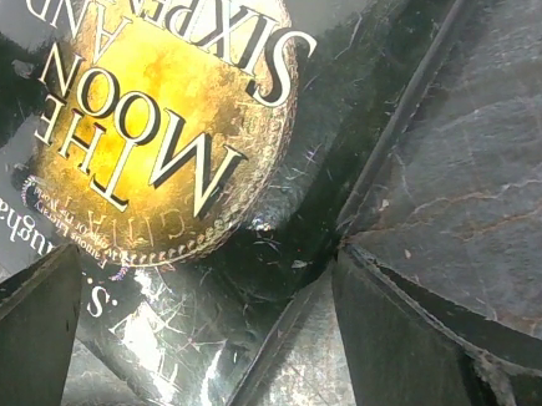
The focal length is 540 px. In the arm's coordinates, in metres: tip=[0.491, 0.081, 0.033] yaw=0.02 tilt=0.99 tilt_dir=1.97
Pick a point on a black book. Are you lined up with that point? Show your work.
Black book: pixel (224, 24)
Going straight down, the gripper lands at: (214, 252)
Gap right in the image ~ 0.004 m
Gap up in the image ~ 0.064 m
Image right, in the arm's axes = (cos(yaw), sin(yaw)) = (cos(0.02), sin(0.02)) = (1.000, 0.020)
Image up, in the arm's axes = (-sin(yaw), cos(yaw)) = (-0.020, 1.000)
Move = gap right * image right + gap up * image up = 0.004 * (1.000, 0.020) + 0.064 * (-0.020, 1.000) = (0.003, 0.064) m
New position = tip + move = (0.491, 0.081) + (0.003, 0.064) = (0.494, 0.145) m
Length of the move = sqrt(0.003**2 + 0.064**2) = 0.064 m
Lined up (within 0.02 m)? 0.064 >= 0.02, so no
